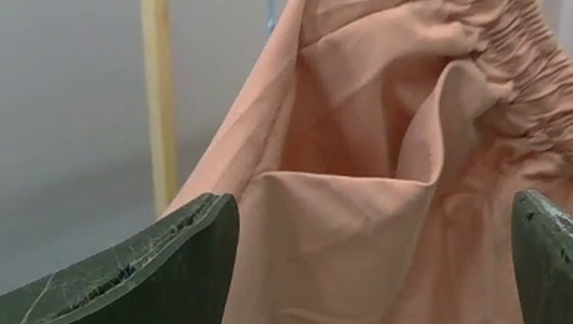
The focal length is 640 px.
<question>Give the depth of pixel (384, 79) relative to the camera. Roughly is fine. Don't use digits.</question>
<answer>two hundred sixty-five millimetres</answer>
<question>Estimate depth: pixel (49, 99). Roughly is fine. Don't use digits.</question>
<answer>eight hundred one millimetres</answer>
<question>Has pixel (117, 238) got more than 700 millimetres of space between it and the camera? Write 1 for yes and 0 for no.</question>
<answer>1</answer>
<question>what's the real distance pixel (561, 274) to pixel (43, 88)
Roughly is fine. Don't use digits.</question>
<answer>seven hundred seventy millimetres</answer>
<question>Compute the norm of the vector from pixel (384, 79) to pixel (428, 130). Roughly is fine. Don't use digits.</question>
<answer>twenty-nine millimetres</answer>
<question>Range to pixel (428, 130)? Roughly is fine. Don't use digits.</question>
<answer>two hundred fifty-nine millimetres</answer>
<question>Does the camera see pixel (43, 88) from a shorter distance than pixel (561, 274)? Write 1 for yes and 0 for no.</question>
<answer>0</answer>
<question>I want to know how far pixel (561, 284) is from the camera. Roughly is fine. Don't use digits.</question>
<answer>ninety-eight millimetres</answer>
